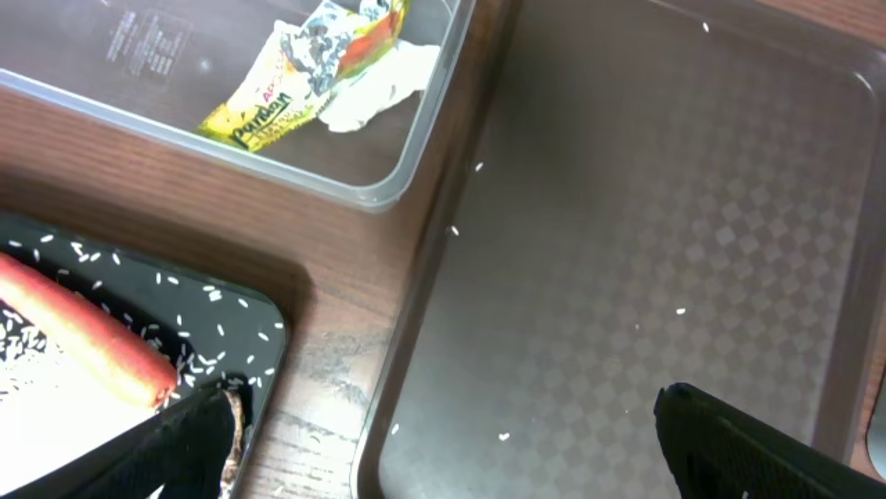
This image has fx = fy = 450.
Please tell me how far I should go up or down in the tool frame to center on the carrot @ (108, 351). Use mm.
down: 85 millimeters
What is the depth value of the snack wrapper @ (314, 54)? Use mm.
257 millimeters
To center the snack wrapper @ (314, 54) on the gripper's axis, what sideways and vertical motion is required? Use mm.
left: 75 millimeters; up: 60 millimeters
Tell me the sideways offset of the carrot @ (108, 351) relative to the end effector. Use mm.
left: 185 millimeters
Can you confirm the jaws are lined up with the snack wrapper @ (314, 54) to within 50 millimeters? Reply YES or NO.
NO
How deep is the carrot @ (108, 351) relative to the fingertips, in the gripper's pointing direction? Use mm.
123 millimeters
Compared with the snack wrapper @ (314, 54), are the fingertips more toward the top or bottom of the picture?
bottom
